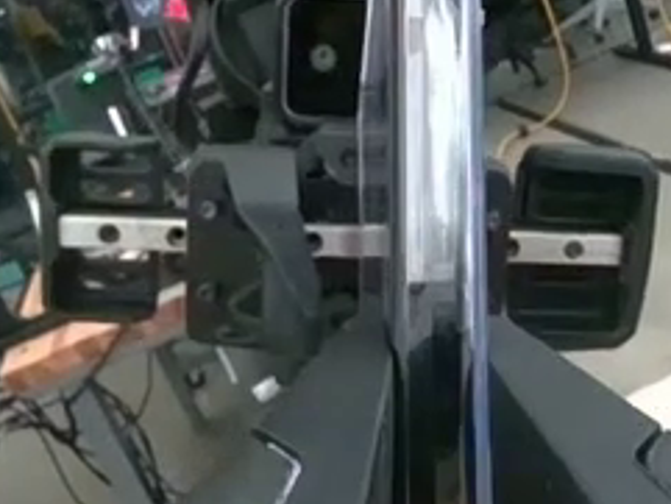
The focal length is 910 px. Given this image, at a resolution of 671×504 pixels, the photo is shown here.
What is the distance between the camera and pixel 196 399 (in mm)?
2920

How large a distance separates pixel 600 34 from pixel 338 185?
16.940 ft

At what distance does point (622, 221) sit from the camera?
0.276 meters

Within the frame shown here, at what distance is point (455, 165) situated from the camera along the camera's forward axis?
3.85 inches

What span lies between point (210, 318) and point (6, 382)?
1467 mm

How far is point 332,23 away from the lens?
10.58 inches

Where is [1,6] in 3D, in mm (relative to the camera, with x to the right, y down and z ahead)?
(-1695, -1250, 4589)

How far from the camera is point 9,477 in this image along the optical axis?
120.39 inches

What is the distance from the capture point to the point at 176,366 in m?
3.119

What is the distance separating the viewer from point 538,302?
28.2cm

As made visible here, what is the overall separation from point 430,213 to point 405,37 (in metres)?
0.019

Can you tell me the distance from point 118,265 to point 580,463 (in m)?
0.215

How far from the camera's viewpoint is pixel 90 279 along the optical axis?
272 millimetres

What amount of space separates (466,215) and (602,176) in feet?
0.613

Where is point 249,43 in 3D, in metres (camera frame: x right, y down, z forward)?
(-0.029, -0.072, 0.310)

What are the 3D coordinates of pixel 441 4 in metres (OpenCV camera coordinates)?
(0.012, -0.027, 0.098)

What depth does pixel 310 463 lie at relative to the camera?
2.75 inches

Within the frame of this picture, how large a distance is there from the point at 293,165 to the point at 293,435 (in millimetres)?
179
